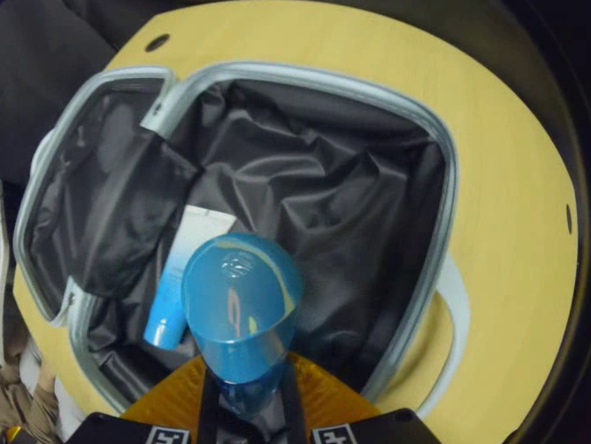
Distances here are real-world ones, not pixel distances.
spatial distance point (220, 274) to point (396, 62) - 0.341 metres.
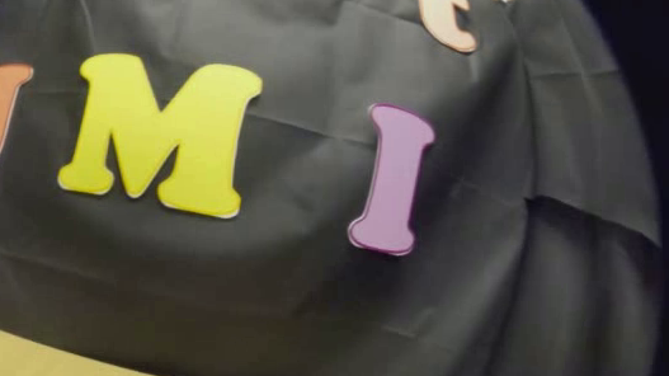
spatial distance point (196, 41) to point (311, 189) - 0.402 metres.
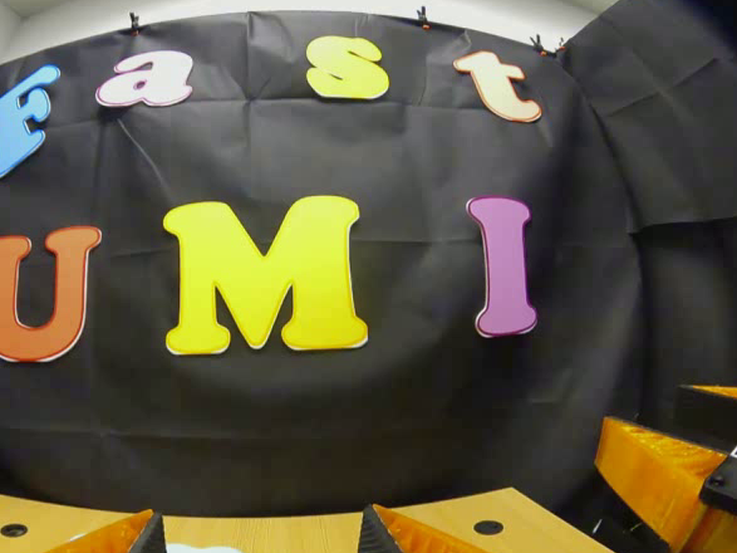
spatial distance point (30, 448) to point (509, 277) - 0.992 metres.
